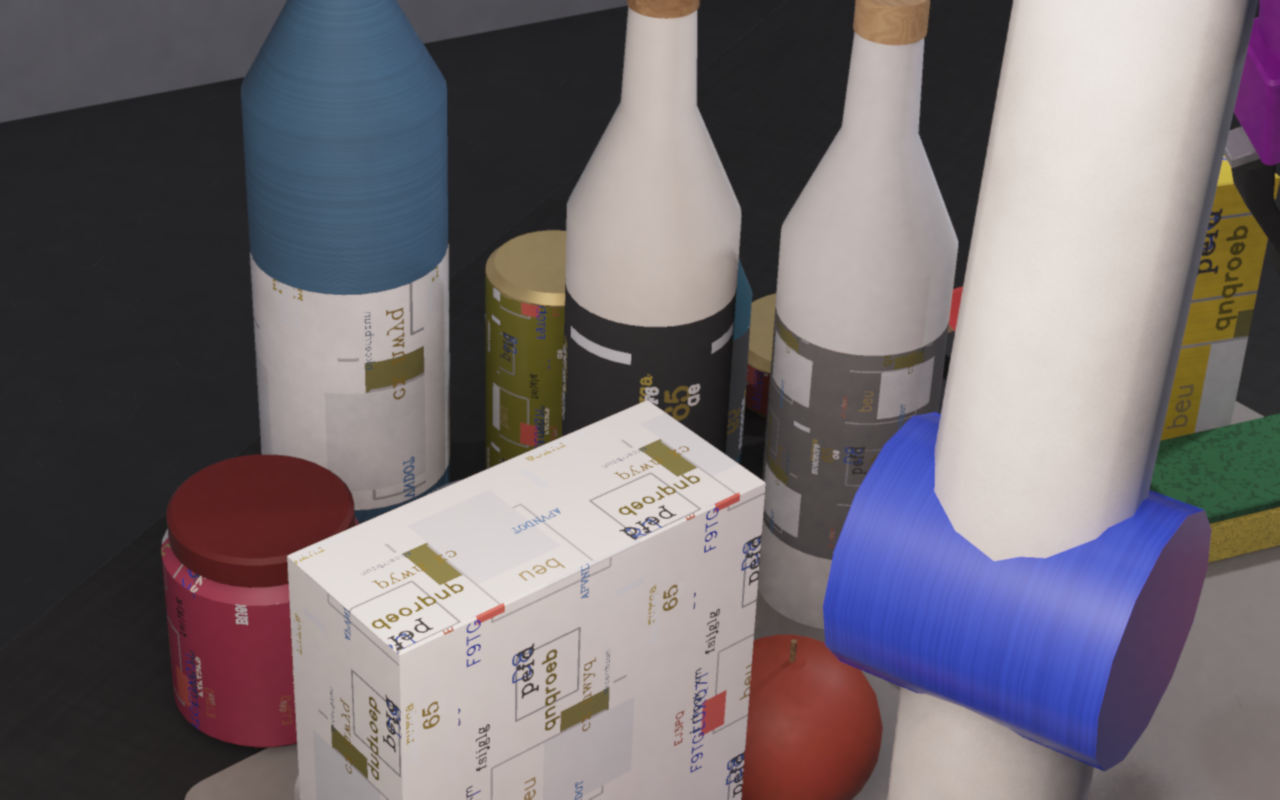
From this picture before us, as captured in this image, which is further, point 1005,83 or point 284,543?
point 284,543

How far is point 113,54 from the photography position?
3.45 m

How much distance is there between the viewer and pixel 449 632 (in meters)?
0.82

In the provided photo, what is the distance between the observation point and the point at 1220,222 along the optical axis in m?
1.19

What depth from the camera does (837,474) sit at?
3.640 ft

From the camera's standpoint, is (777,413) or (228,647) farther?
(777,413)

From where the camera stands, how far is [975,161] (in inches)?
60.71

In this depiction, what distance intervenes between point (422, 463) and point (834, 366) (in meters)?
0.20

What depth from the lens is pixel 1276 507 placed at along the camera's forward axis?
1205mm

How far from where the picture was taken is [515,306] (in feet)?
3.83

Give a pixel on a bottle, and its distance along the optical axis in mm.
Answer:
[854,310], 1062 mm

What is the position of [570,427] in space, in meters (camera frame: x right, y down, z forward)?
(-0.031, 0.012, 1.141)

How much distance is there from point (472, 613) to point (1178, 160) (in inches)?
10.50

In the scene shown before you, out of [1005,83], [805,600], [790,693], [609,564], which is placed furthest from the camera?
[805,600]

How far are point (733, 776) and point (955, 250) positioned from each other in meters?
0.26

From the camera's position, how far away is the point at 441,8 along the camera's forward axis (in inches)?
143.93

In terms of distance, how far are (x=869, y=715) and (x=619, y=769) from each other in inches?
5.89

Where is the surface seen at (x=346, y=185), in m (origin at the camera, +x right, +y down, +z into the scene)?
(-0.123, -0.090, 1.062)
